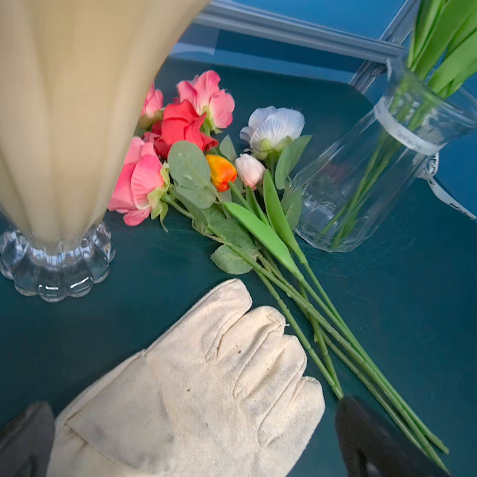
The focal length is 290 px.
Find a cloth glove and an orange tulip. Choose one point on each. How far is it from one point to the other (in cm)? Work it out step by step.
Cloth glove: at (211, 405), depth ≈ 22.2 cm
Orange tulip: at (222, 171), depth ≈ 31.5 cm
Difference in the image plane ≈ 18.5 cm
Depth difference = 31.5 - 22.2 = 9.3 cm
Total distance = sqrt(difference in the image plane^2 + depth difference^2) = sqrt(18.5^2 + 9.3^2) = 20.7 cm
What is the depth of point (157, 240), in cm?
28.8
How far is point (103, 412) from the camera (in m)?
0.194
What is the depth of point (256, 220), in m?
0.301
